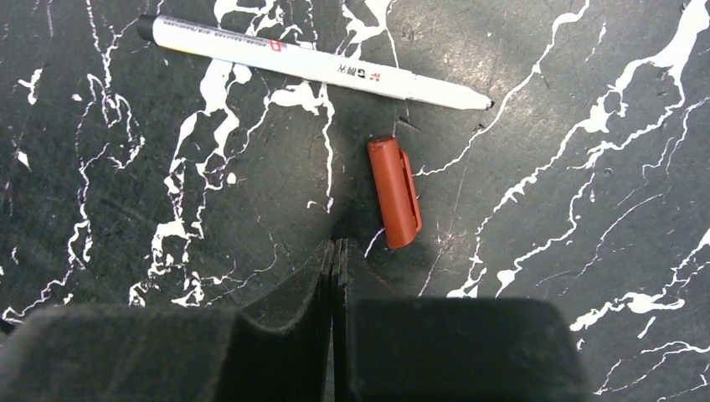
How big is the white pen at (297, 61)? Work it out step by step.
Physical span ~ 13.4 cm
Edge pixels: (137, 25), (492, 105)
Apparent span = sqrt((492 - 137)**2 + (105 - 25)**2) = 364 px
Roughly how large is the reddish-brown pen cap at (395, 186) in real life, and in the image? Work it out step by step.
Physical span ~ 4.2 cm
Edge pixels: (385, 139), (407, 244)
Apparent span = sqrt((407 - 385)**2 + (244 - 139)**2) = 107 px
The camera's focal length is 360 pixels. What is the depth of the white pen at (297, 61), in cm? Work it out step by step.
Depth = focal length * physical span / apparent span = 360 * 13.4 / 364 = 13.3 cm
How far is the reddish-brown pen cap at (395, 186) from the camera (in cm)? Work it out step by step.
Depth = focal length * physical span / apparent span = 360 * 4.2 / 107 = 14.1 cm
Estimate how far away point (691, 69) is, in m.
0.12
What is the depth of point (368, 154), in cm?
14.2
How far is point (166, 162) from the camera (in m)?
0.15
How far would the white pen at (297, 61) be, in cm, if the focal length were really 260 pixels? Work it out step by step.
Depth = focal length * physical span / apparent span = 260 * 13.4 / 364 = 9.6 cm
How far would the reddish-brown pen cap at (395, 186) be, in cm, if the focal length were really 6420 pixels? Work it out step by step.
Depth = focal length * physical span / apparent span = 6420 * 4.2 / 107 = 252.0 cm
